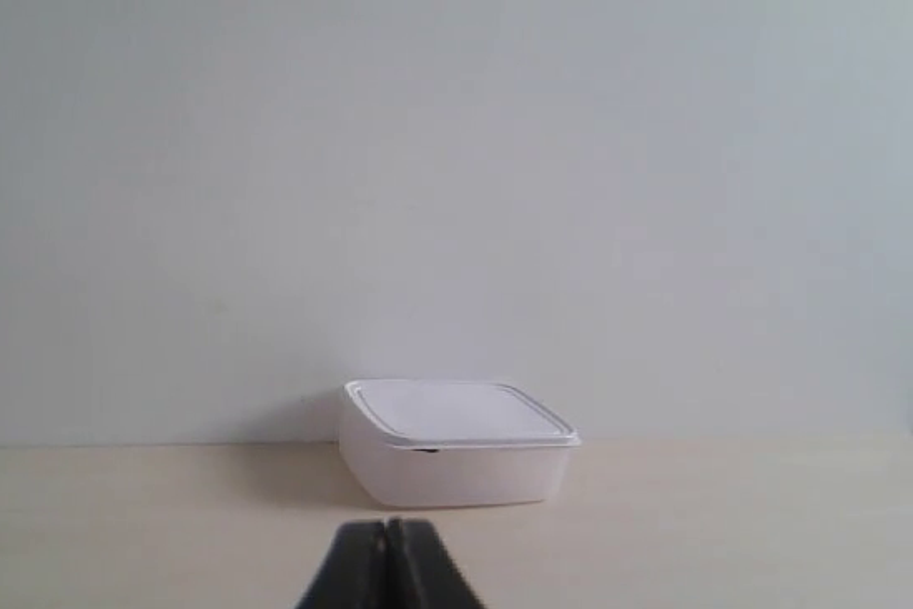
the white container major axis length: 19.8 centimetres
